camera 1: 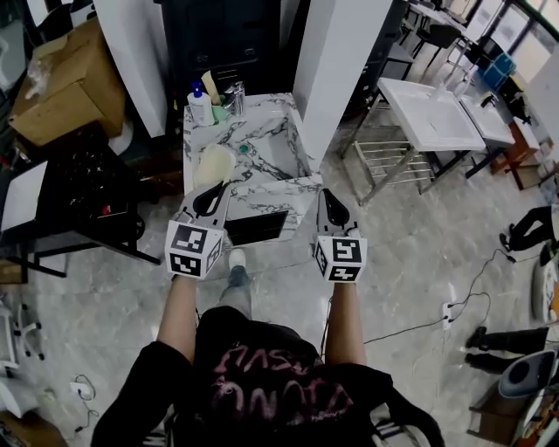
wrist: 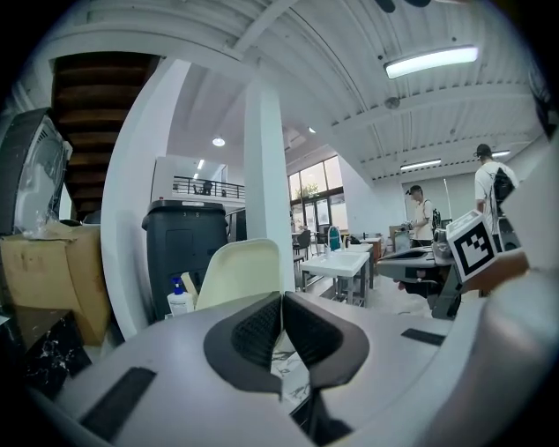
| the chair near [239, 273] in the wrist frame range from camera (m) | 0.140 |
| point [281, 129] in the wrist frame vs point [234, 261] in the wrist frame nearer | point [234, 261] in the wrist frame |
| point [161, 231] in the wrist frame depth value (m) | 0.620 |
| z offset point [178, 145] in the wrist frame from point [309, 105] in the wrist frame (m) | 2.685 |
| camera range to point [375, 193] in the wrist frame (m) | 4.431 |
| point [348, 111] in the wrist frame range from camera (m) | 1.592 |
